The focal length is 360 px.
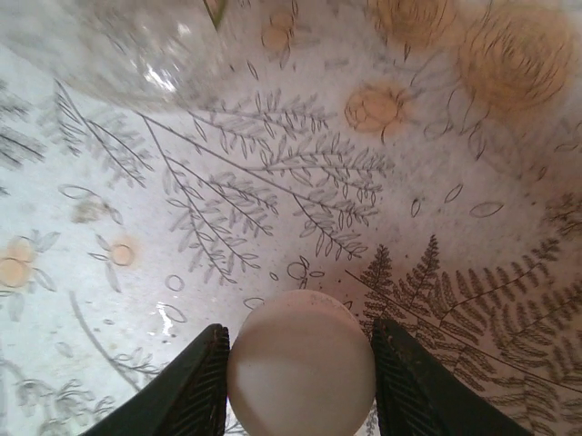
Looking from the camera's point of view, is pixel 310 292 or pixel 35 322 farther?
pixel 35 322

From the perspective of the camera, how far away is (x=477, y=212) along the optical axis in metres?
0.129

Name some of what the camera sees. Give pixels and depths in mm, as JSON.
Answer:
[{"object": "white cap", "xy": [300, 359], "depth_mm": 86}]

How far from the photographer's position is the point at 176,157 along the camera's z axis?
0.425ft

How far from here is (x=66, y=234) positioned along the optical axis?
13.0cm

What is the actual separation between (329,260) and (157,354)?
7.2 cm

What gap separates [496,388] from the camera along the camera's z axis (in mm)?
130

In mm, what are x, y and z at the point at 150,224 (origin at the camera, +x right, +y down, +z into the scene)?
(-52, 1, 130)

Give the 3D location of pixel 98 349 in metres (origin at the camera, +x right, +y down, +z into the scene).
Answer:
(-0.072, 0.048, 0.130)

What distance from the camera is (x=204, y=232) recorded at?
0.426 feet

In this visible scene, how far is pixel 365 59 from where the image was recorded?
0.423 feet

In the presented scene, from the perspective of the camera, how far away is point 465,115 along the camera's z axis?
12.9 cm

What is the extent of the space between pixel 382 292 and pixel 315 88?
0.258 feet

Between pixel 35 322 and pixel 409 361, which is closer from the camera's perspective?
pixel 409 361

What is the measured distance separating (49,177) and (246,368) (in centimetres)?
10.4

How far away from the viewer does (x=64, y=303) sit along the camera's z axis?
5.13 inches

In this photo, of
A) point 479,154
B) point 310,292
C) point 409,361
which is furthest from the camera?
point 479,154

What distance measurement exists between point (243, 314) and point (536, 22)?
15.2cm
